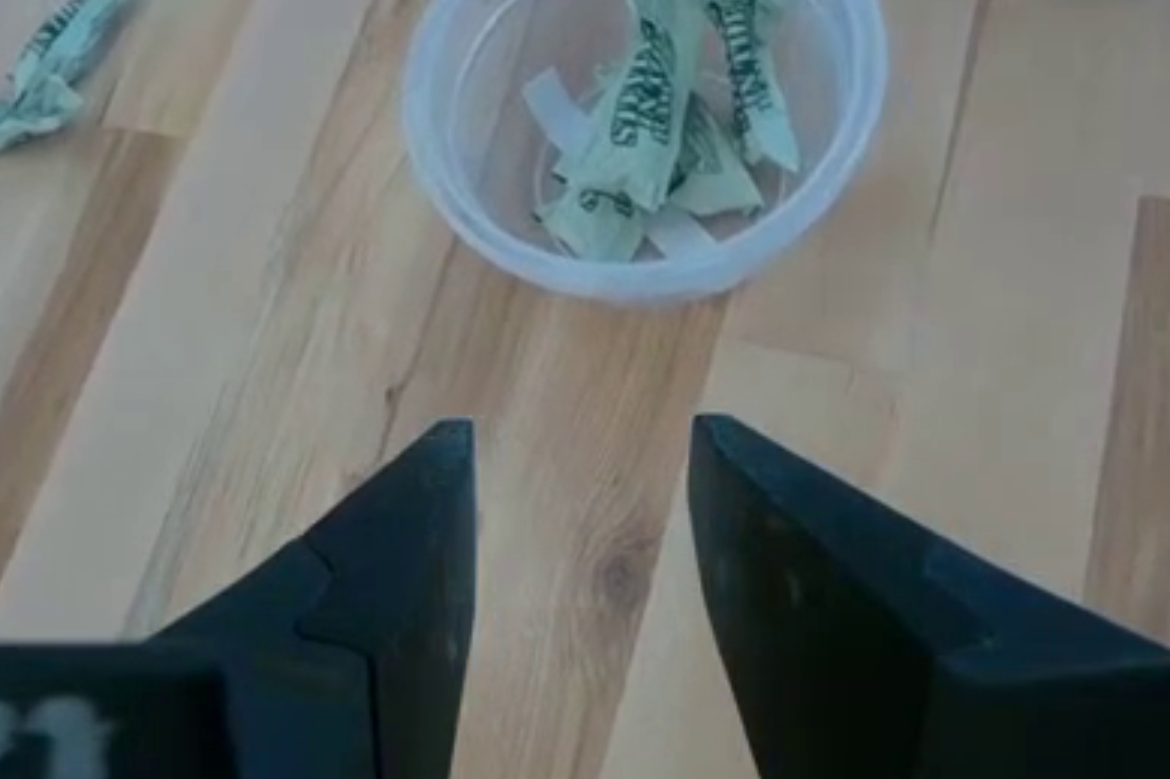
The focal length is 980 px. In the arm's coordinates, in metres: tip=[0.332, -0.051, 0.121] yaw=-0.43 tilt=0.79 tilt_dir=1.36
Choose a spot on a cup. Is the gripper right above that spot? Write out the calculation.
Cup: at (645, 82)
Where the gripper would land: (671, 599)
Gap right in the image ≈ 0.004 m
Gap up in the image ≈ 0.115 m
Image right, in the arm's axes = (cos(yaw), sin(yaw)) = (cos(-0.43), sin(-0.43)) = (0.909, -0.417)
Image up, in the arm's axes = (-sin(yaw), cos(yaw)) = (0.417, 0.909)
Move = gap right × image right + gap up × image up = 0.004 × (0.909, -0.417) + 0.115 × (0.417, 0.909) = (0.052, 0.103) m
Target = tip + move = (0.332, -0.051) + (0.052, 0.103) = (0.384, 0.052) m
Distance to move = √(0.052² + 0.103²) = 0.115 m
Lined up (within 0.02 m)? 0.115 ≥ 0.02, so no
